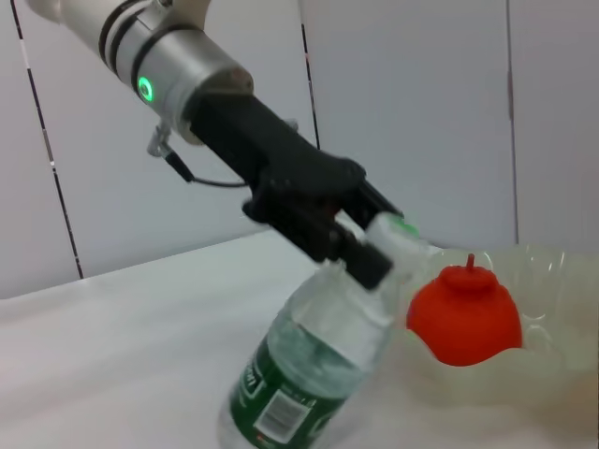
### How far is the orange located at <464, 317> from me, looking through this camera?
roughly 43.7cm

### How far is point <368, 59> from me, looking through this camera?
roughly 79.0cm

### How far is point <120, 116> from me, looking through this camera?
roughly 84.6cm

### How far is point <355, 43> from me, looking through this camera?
roughly 80.8cm

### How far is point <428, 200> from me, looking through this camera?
roughly 75.0cm

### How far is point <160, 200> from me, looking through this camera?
roughly 90.3cm

